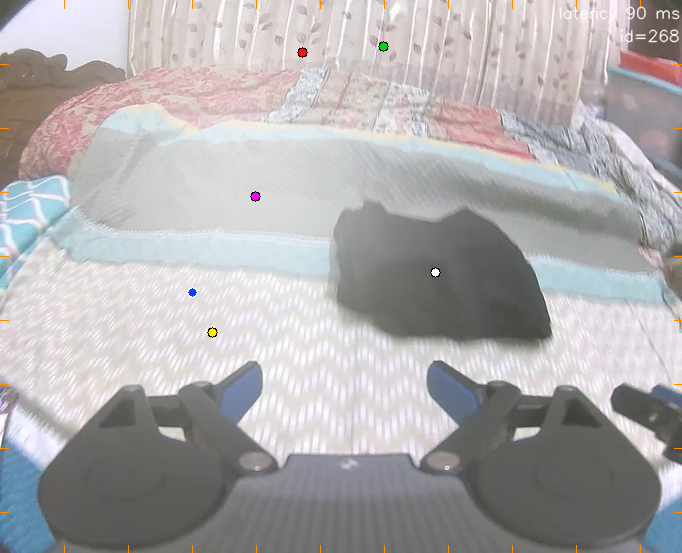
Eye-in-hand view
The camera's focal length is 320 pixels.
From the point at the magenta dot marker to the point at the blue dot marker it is 24.9 cm.
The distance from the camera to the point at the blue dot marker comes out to 36.9 cm.
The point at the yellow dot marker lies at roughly 32.0 cm from the camera.
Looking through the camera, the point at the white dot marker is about 30.9 cm away.
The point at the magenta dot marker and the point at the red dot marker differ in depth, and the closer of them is the point at the magenta dot marker.
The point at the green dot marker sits 92.9 cm from the camera.
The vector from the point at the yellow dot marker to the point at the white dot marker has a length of 24.0 cm.
